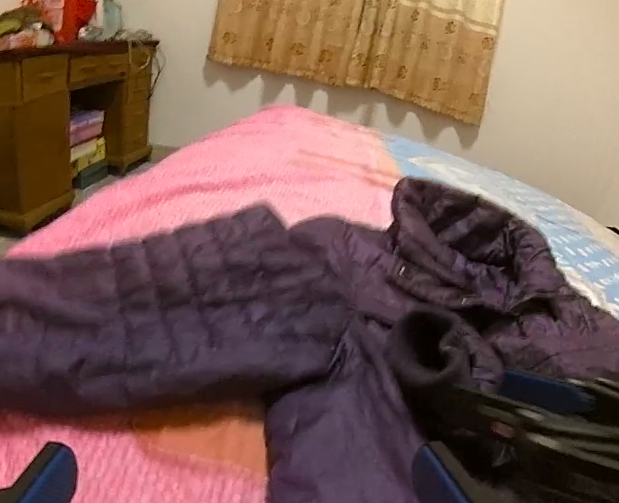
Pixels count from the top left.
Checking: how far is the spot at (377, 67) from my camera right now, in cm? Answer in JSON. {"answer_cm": 178.1}
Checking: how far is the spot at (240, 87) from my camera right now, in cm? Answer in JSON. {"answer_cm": 195.7}
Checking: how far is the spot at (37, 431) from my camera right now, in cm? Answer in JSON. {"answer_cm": 15.0}
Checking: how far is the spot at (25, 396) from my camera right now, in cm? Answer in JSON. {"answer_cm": 14.9}
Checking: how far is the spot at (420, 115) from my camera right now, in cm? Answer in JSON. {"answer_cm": 192.3}
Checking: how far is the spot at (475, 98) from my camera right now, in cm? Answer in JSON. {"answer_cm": 180.0}
